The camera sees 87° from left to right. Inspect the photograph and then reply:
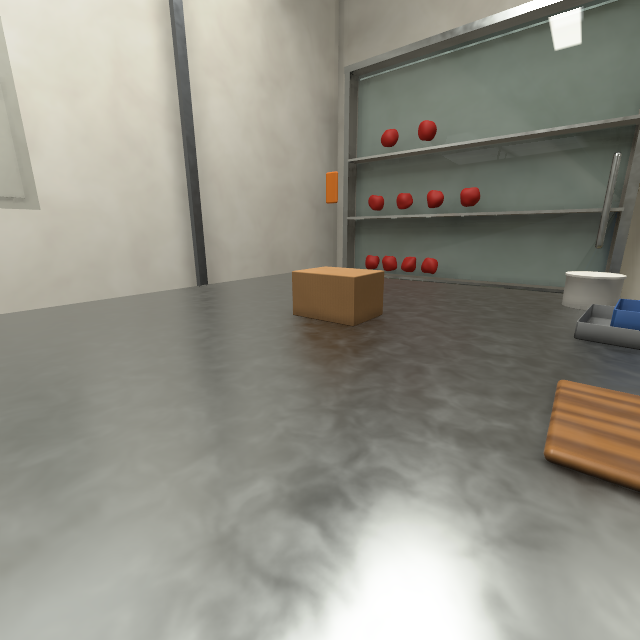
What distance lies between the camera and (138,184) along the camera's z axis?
1.944 metres

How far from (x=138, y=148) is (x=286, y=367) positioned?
6.098 ft

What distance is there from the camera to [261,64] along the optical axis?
2487mm

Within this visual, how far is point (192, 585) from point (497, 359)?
0.742 meters

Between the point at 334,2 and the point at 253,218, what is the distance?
2168mm

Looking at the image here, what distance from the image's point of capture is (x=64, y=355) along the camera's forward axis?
0.831m

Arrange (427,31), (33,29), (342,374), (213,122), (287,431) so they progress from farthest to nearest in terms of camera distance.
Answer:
(427,31) > (213,122) > (33,29) > (342,374) > (287,431)

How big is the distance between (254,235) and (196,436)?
2365mm

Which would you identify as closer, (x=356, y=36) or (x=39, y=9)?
(x=39, y=9)

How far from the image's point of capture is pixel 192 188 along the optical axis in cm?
209.3

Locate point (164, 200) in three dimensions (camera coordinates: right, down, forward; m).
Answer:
(-0.962, -0.739, 2.076)

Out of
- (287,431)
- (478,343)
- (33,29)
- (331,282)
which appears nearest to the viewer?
(287,431)

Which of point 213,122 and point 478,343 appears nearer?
point 478,343

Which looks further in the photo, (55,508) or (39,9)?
(39,9)

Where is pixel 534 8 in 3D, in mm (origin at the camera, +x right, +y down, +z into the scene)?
(1294, -1879, 2024)

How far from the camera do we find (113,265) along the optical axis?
6.249 feet

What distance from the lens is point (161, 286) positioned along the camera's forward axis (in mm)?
2144

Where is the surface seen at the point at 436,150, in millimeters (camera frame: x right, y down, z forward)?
(881, -1282, 2537)

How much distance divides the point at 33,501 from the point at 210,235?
218.9 cm

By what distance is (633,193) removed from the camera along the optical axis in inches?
75.93

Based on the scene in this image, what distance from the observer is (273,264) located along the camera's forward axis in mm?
2895

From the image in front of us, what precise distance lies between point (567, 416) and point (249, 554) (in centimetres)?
49.0

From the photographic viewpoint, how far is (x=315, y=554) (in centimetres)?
31.6
